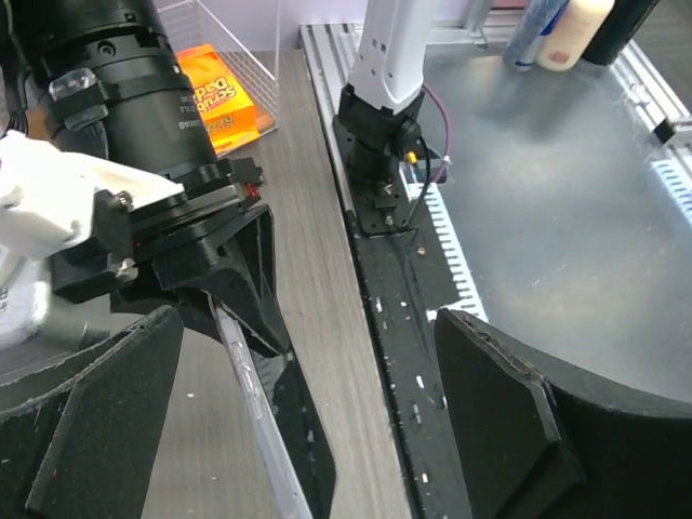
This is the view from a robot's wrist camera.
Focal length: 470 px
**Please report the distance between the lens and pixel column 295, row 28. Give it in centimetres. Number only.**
76.4

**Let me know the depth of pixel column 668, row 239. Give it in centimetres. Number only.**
63.0

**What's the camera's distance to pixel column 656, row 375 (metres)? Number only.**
0.528

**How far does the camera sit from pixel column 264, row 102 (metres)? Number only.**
0.613

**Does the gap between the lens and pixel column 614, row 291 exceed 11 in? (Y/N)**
Y

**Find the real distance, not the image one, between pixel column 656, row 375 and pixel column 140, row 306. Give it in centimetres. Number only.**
56.1

